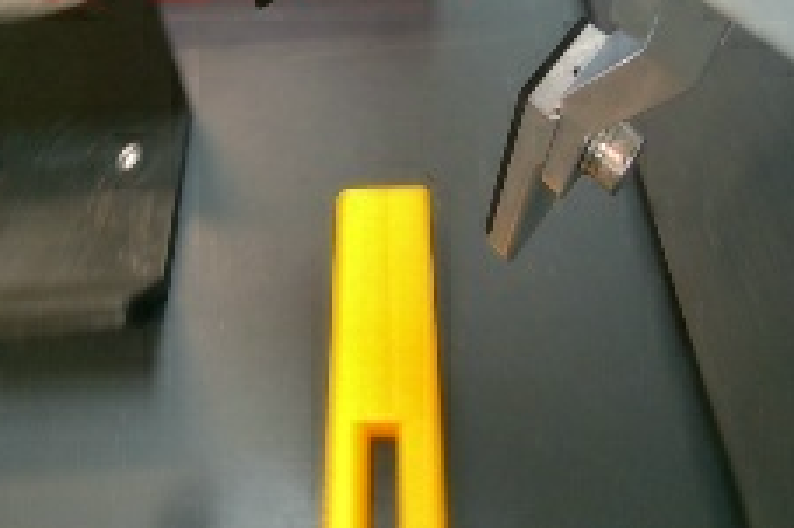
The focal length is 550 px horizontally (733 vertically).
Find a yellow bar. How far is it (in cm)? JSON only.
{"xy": [383, 354], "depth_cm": 19.9}
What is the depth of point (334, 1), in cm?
30.9
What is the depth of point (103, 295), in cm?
19.8
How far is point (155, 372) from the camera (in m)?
0.216
